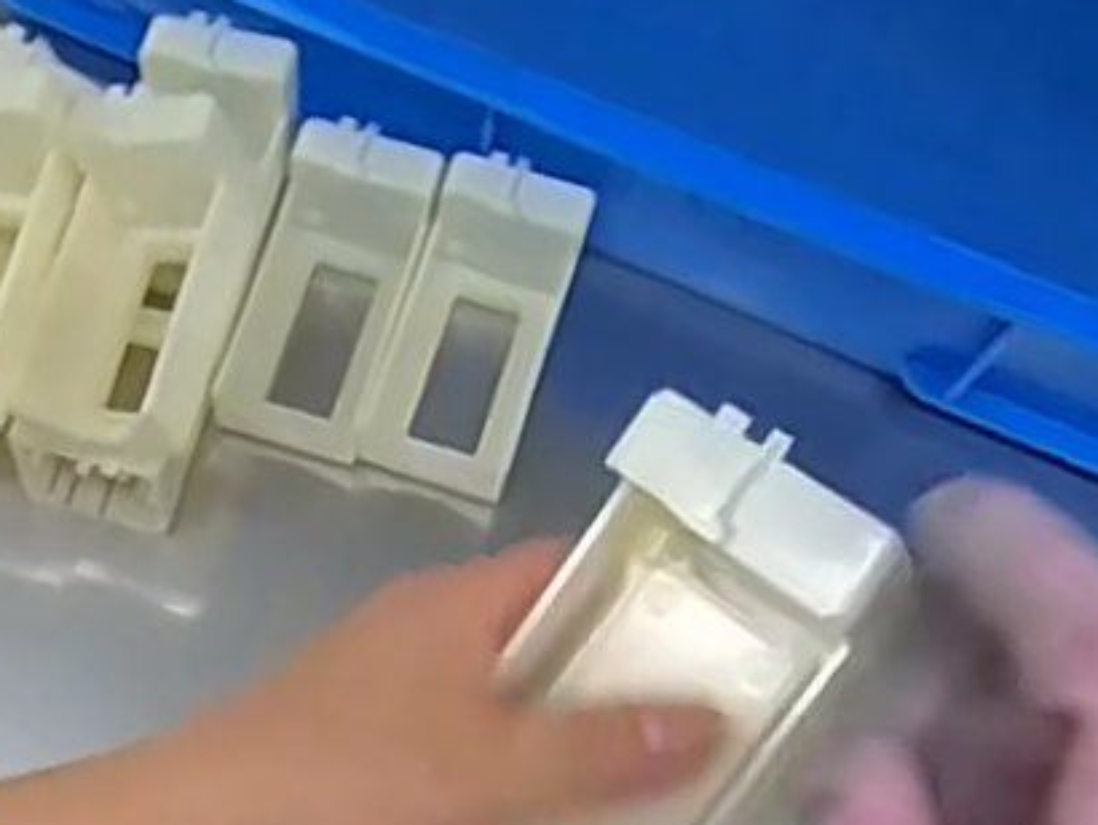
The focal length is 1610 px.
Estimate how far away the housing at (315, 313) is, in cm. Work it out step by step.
Edges: (379, 132), (275, 445)
Physical size ≈ 11.2 cm
Size in the image = √((379 - 275)² + (445 - 132)²) = 330 px
Depth = focal length × physical size / size in the image = 1610 × 11.2 / 330 = 54.6 cm
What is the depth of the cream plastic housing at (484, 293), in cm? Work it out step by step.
Edges: (525, 163), (420, 482)
Physical size ≈ 11.4 cm
Size in the image = √((525 - 420)² + (482 - 163)²) = 336 px
Depth = focal length × physical size / size in the image = 1610 × 11.4 / 336 = 54.6 cm
